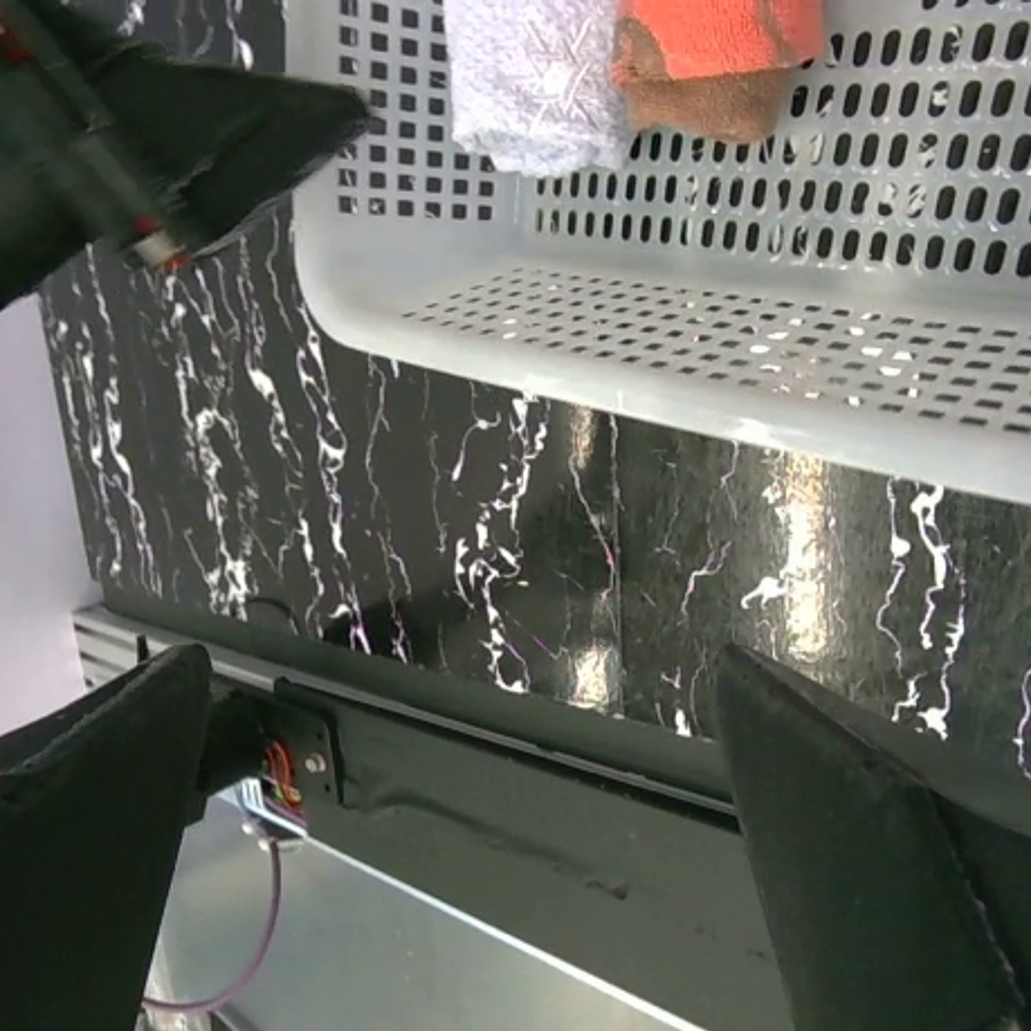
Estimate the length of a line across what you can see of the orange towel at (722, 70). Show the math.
True size ≈ 5.6 cm
Endpoints: (614, 70), (787, 70)
Size in the image = 787 - 614 = 173 px
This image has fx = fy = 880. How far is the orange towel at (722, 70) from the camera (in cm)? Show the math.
Distance = focal length × true size / size in the image = 880 × 5.6 / 173 = 28.5 cm
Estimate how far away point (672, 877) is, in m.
0.442
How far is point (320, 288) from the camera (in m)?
0.364
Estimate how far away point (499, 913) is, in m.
0.537
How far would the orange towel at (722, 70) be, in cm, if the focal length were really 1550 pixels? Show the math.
Distance = focal length × true size / size in the image = 1550 × 5.6 / 173 = 50.2 cm
